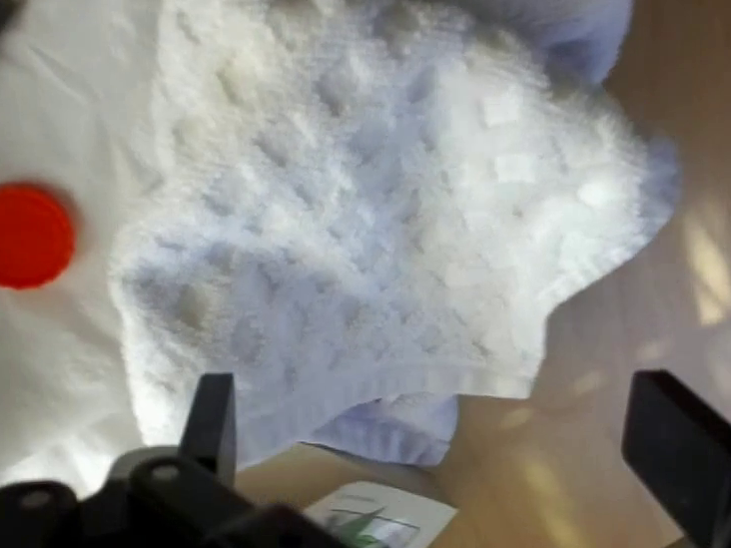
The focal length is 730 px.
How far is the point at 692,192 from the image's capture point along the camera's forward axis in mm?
305

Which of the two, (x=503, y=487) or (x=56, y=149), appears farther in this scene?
(x=503, y=487)

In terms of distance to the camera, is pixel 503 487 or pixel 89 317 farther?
pixel 503 487

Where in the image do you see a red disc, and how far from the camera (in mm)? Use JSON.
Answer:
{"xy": [17, 237], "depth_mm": 217}

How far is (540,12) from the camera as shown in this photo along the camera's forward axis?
21.0 cm

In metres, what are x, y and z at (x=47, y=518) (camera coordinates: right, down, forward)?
(-0.044, 0.034, 0.097)

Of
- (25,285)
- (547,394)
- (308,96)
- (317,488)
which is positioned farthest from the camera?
(547,394)

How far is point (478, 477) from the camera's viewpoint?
33.4 cm

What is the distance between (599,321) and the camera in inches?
12.58

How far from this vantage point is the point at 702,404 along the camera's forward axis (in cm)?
14.3

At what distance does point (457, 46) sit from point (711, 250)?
0.634ft

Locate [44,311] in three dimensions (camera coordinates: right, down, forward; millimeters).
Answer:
(-104, 12, 228)

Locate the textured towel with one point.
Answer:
(353, 193)

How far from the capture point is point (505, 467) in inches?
13.25

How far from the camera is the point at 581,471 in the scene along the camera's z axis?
355 mm

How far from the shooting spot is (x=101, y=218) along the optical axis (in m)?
0.23

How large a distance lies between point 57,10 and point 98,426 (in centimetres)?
13.5

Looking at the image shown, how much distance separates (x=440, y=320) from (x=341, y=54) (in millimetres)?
82

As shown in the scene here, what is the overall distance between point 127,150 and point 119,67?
25mm
